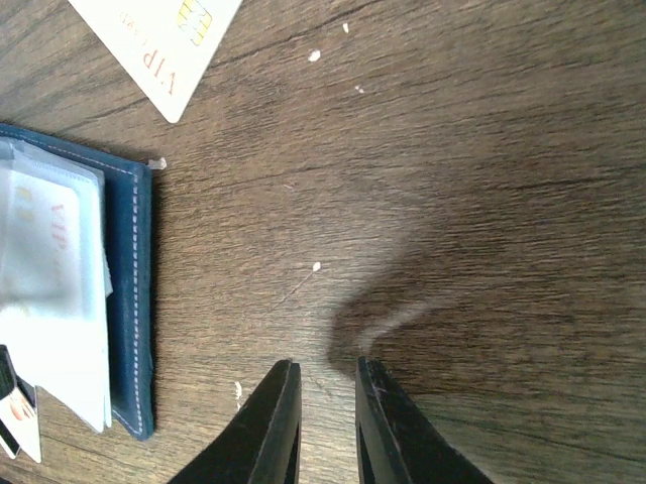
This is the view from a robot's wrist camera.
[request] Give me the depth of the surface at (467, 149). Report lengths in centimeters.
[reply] Approximately 7.7 cm.
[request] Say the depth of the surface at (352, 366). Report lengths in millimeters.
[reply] Approximately 100 mm.
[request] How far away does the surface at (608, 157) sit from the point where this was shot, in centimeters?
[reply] Approximately 6.7 cm.
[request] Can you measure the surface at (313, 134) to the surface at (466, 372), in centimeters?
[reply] Approximately 6.4 cm.
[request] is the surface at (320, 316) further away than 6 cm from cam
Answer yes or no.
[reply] Yes.
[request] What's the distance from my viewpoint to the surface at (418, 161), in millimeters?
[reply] Approximately 82 mm.
